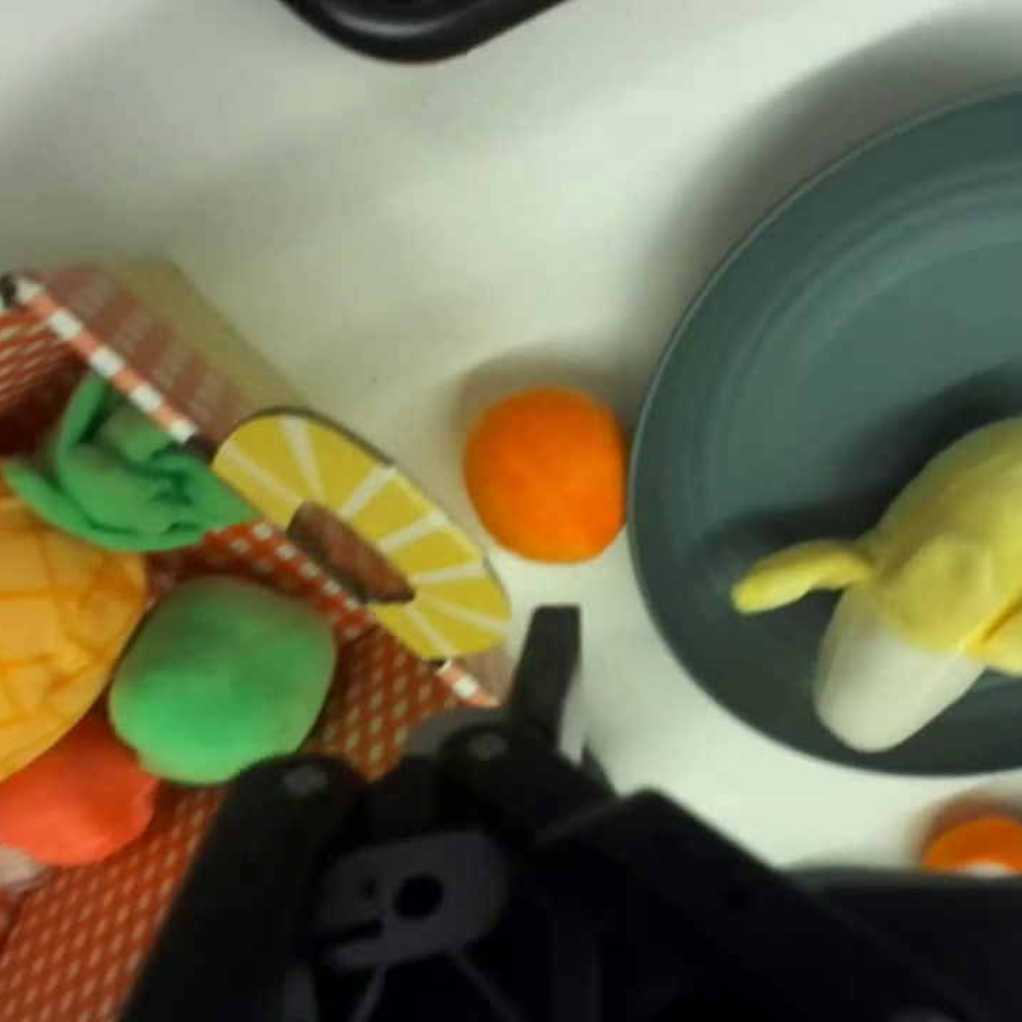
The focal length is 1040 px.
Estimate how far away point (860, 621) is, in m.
0.338
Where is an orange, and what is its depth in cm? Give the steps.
Pixel: (544, 444)
Opposite edges: (544, 388), (544, 561)
Size in the image = 561 - 388 = 173 px
Physical size ≈ 5.3 cm
Distance from the camera = focal length * physical size / size in the image = 1040 * 5.3 / 173 = 31.9 cm
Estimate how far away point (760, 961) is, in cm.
7.7
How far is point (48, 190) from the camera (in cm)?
29.7
